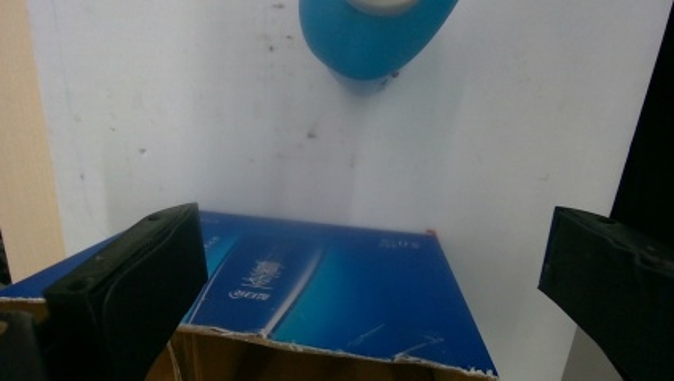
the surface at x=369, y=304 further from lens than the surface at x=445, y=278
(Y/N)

N

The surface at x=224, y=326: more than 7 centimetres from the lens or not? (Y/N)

Y

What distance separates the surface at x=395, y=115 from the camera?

The depth is 28.4 centimetres.

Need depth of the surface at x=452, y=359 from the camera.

Maybe 15.4 centimetres.

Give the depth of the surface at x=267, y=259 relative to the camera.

23.3 centimetres, roughly.

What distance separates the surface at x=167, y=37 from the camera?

28.4 centimetres.

